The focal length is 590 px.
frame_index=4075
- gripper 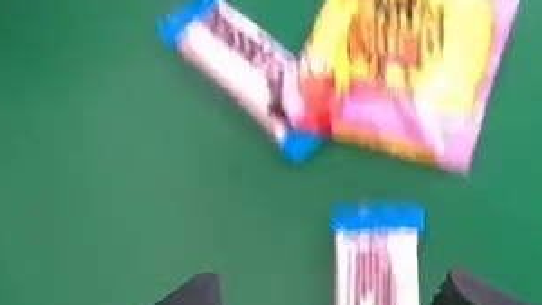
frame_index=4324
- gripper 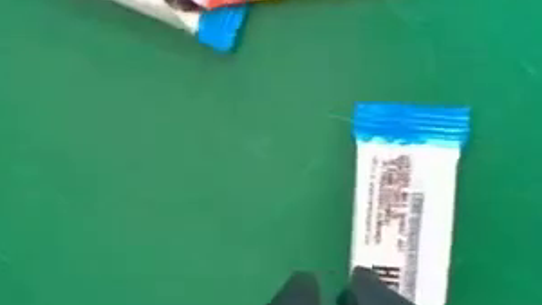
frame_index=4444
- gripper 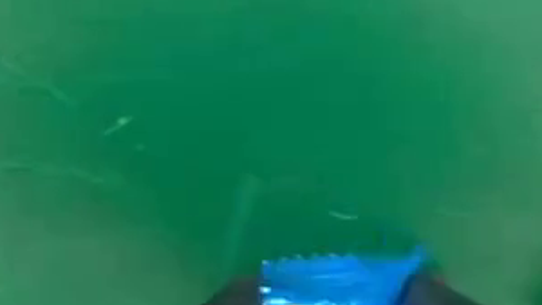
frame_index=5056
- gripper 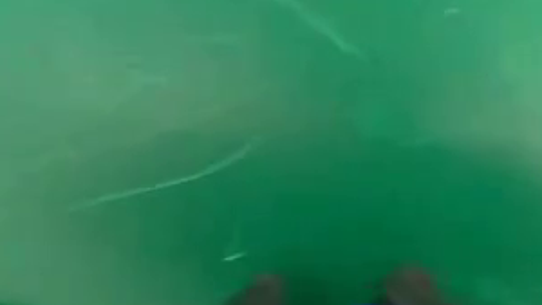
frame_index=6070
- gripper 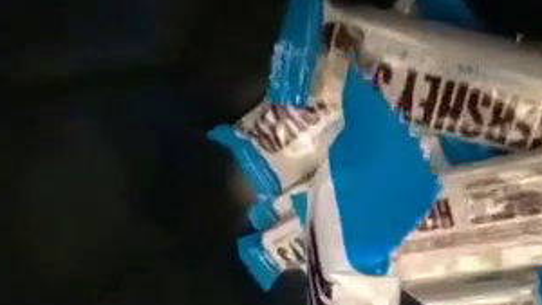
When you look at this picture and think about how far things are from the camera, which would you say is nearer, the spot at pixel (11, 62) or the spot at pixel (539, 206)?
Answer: the spot at pixel (11, 62)
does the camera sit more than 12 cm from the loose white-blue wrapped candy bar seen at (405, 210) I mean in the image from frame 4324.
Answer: yes
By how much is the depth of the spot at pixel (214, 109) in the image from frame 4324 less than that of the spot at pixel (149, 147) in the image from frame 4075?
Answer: 6.5 cm
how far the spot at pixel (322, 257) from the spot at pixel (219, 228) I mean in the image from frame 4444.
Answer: about 1.8 cm
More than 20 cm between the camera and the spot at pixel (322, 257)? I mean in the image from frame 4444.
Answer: no
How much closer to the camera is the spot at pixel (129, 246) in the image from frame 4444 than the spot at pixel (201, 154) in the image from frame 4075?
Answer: 15.6 cm
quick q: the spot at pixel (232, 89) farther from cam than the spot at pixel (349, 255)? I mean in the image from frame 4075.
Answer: yes
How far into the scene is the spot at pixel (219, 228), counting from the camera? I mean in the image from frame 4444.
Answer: about 9.4 cm
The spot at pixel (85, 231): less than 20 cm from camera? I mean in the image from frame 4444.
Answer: yes
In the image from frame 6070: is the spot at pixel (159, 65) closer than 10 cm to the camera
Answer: no
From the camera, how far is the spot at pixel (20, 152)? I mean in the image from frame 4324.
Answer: about 21.8 cm
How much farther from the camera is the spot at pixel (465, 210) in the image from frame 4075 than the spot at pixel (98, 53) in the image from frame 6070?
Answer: 6.2 cm
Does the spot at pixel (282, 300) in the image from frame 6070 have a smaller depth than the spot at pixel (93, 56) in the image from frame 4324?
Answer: yes
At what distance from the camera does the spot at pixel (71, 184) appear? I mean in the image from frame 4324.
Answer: about 21.1 cm
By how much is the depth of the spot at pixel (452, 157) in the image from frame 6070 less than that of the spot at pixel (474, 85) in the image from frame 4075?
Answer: 6.0 cm
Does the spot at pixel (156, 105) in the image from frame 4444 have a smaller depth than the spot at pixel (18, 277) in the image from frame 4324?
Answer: yes
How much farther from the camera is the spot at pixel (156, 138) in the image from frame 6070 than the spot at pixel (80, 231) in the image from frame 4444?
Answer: 10.0 cm
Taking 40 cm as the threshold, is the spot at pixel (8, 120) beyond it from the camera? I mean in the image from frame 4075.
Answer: no
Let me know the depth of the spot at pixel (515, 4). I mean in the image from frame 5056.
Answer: about 9.4 cm
